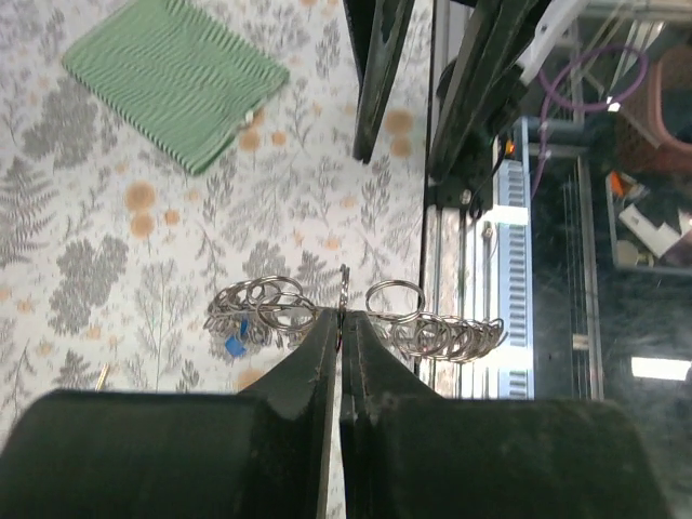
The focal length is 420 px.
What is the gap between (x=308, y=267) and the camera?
514 millimetres

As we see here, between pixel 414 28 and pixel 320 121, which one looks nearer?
pixel 320 121

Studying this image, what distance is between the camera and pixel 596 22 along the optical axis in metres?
0.63

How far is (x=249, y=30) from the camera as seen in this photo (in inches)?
24.36

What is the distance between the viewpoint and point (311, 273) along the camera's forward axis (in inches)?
20.13

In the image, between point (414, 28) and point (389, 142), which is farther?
point (414, 28)

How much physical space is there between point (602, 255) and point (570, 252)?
1.56 inches

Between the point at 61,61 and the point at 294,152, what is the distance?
0.38 metres

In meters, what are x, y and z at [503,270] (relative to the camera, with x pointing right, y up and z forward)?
(0.188, -0.007, 0.508)

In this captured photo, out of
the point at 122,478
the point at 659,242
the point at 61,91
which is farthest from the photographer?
the point at 61,91

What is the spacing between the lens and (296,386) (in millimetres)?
80

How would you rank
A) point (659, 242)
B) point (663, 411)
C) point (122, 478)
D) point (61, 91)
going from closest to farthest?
point (122, 478) < point (663, 411) < point (659, 242) < point (61, 91)

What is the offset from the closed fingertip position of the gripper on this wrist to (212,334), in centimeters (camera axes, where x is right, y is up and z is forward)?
(-15.5, -6.3, 34.2)

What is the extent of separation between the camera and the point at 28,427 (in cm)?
3.2

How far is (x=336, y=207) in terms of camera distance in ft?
1.76

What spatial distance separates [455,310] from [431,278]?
4.7 cm

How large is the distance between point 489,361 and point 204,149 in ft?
1.45

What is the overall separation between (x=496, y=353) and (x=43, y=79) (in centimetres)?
72.3

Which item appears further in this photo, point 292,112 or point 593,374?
point 292,112

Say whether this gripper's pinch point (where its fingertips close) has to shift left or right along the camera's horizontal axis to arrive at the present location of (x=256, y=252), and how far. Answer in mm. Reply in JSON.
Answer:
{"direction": "left", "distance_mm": 109}

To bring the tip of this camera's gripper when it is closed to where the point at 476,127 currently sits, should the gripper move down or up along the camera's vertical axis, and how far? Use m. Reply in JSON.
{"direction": "up", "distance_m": 0.165}

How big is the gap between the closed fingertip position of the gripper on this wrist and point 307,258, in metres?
0.37

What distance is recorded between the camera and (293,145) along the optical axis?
1.843 feet

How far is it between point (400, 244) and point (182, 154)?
12.16 inches

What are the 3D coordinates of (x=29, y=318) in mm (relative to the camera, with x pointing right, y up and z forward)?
(-384, -64, 501)

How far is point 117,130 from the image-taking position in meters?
0.57

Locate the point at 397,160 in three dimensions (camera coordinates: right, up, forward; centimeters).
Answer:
(6.4, 13.8, 55.4)
